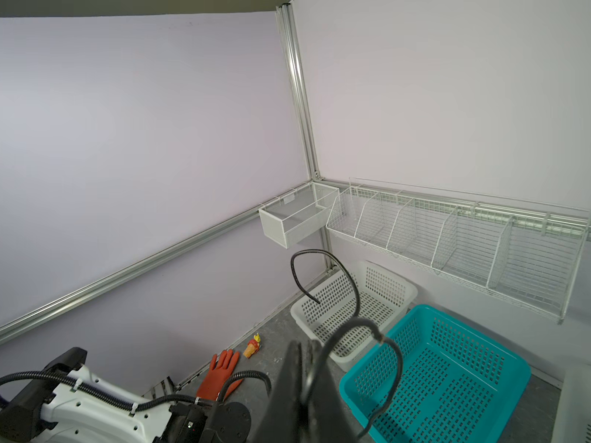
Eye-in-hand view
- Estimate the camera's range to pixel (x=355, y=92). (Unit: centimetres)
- Somewhere near 71.3 centimetres.
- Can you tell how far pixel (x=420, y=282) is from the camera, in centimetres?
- Somewhere near 81.7 centimetres.
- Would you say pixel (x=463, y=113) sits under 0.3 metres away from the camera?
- No
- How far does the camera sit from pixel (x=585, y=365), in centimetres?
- 49.8 centimetres or so.
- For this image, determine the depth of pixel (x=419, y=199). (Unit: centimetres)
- I'd estimate 67.6 centimetres.
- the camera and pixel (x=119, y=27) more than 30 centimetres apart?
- Yes
